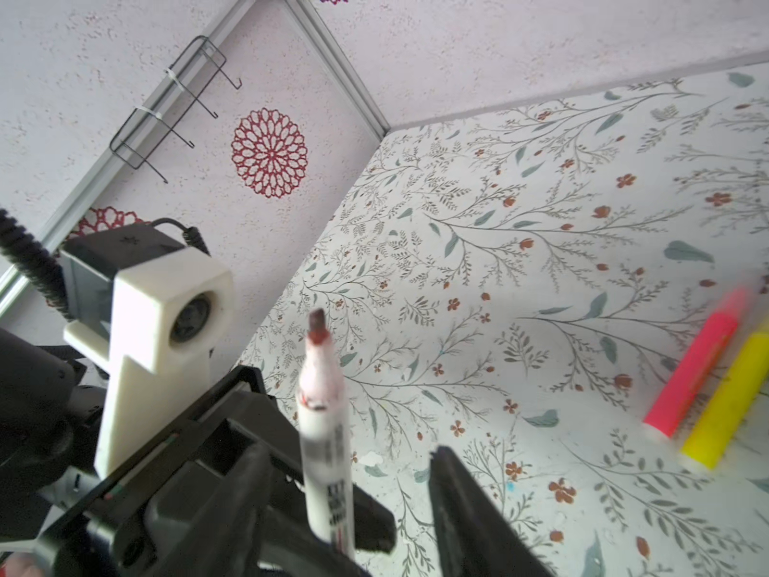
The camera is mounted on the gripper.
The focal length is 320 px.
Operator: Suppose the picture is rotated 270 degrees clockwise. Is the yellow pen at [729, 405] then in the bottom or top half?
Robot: top
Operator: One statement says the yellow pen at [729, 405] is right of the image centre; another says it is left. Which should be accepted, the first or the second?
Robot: the first
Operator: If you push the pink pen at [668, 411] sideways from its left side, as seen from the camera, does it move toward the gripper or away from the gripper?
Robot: away from the gripper
